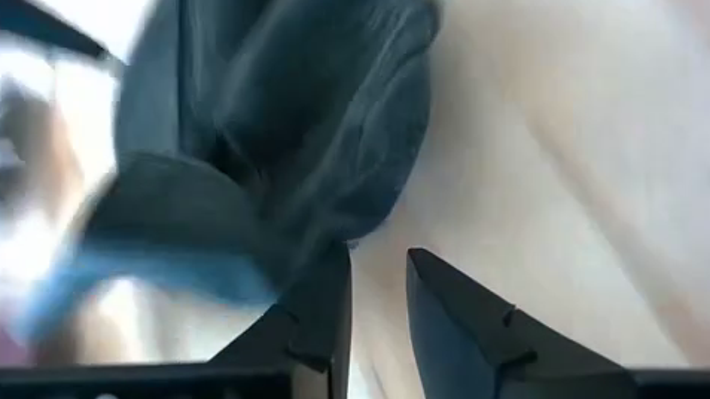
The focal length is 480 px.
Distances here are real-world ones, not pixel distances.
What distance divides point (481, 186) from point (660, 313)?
5.6cm

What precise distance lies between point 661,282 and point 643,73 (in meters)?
0.053

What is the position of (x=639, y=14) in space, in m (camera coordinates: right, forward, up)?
(0.076, 0.129, 0.050)

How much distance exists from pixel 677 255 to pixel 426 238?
67mm

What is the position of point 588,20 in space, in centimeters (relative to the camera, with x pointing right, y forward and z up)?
(6.6, 13.7, 5.1)

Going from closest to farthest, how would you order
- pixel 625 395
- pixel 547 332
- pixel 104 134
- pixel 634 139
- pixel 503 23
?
pixel 625 395
pixel 547 332
pixel 634 139
pixel 503 23
pixel 104 134

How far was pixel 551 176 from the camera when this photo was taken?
0.447ft

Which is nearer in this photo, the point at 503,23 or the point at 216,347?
the point at 503,23

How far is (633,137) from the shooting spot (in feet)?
0.413

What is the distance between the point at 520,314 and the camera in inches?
2.95

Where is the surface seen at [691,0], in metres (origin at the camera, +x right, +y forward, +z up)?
(0.085, 0.123, 0.051)

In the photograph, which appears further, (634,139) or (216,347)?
(216,347)

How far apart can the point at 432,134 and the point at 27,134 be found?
14.80 inches

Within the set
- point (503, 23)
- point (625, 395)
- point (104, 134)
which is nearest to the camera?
point (625, 395)

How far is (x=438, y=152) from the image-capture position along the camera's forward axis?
159 millimetres

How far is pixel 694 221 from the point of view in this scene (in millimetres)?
116

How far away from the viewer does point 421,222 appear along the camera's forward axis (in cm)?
15.8

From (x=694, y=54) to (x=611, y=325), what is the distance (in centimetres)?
7.1

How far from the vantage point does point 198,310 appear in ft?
0.711

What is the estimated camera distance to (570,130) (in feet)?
0.444

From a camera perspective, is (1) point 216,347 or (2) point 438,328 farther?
(1) point 216,347

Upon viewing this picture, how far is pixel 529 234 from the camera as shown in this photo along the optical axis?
0.138 metres

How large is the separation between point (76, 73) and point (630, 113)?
1.192 ft
